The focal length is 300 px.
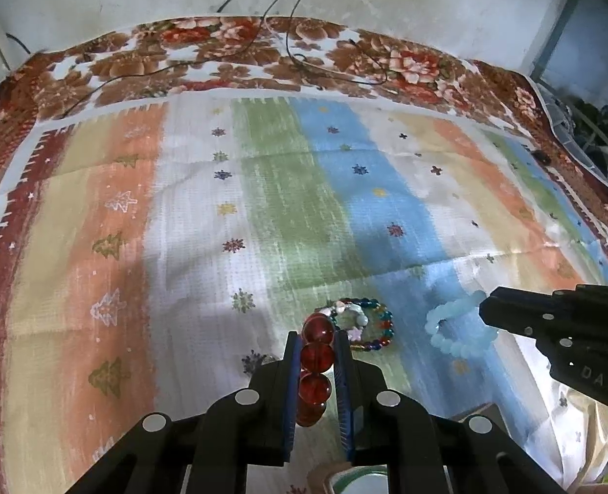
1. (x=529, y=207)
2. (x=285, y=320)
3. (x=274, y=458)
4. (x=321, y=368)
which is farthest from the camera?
(x=529, y=207)

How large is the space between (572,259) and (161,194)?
0.696 meters

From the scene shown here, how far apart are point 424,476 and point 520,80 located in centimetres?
139.8

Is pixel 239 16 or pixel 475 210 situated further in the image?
pixel 239 16

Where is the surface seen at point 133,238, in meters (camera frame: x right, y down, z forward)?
(-0.180, -0.012, 0.282)

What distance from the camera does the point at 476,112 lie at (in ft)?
2.522

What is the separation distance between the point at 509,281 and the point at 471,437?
0.378 metres

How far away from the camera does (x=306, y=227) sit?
0.331 m

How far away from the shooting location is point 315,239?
0.322 metres

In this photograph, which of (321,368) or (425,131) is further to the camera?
(425,131)

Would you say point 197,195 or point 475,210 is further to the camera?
point 475,210

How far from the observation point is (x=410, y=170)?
1.462ft

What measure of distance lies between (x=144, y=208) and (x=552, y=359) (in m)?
0.379

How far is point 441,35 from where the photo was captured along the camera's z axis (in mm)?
837

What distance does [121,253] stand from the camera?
0.268 metres

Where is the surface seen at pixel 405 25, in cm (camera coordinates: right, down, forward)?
(34.1, -78.9, 80.4)

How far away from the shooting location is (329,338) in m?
0.119

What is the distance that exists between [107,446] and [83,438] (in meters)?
0.025

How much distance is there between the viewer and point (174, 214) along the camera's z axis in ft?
1.021

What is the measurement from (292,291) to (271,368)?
186mm

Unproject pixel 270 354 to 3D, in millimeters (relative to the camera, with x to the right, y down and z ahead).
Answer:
(-29, 90, 241)

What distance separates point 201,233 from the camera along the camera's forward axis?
11.89 inches

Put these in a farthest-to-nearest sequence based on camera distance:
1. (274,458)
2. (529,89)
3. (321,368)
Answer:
(529,89), (321,368), (274,458)
